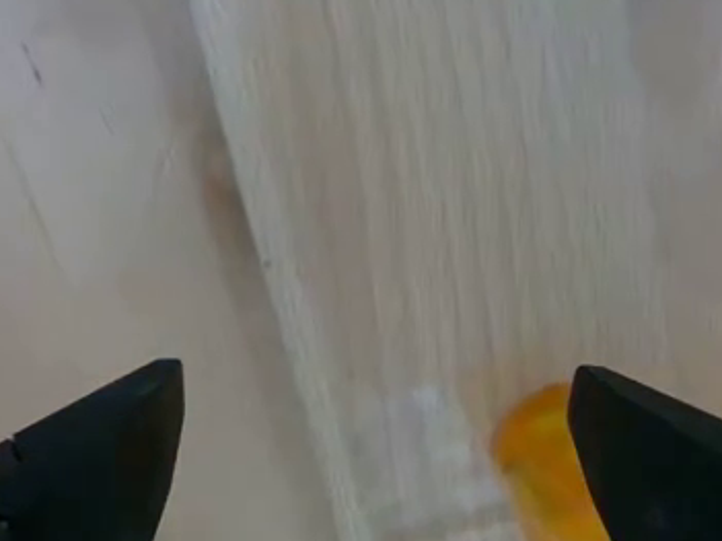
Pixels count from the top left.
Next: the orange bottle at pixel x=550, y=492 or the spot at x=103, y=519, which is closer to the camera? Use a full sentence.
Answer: Between the orange bottle at pixel x=550, y=492 and the spot at x=103, y=519, the one more in the foreground is the spot at x=103, y=519.
